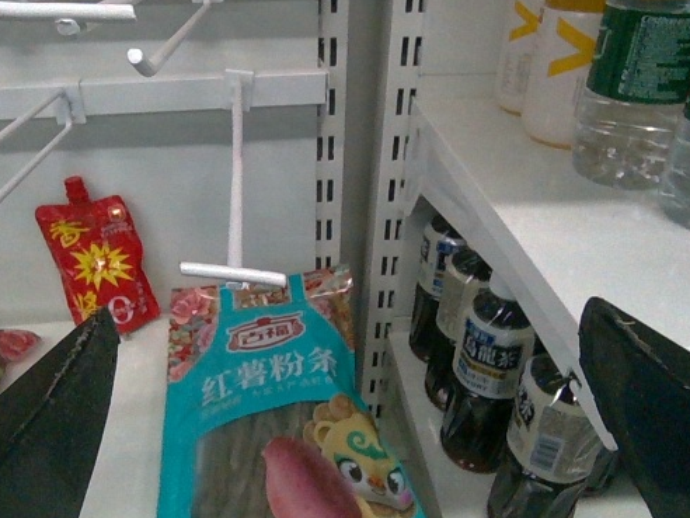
> Would the gripper have to move left or right to meet the teal snack bag at pixel x=274, y=447? Use a full sentence.
Relative to my fingers, the teal snack bag at pixel x=274, y=447 is on my left.
> What forward distance along the tool axis separates the fingertips from the teal snack bag at pixel x=274, y=447? Use a full sentence.
To be level with the teal snack bag at pixel x=274, y=447, the gripper must still advance 19.7cm.
> how far up or down should you move the gripper, in its own frame, to line up on the teal snack bag at pixel x=274, y=447? Use a full sentence.
In the gripper frame, the vertical correction needed to align with the teal snack bag at pixel x=274, y=447 is 29.8cm down.
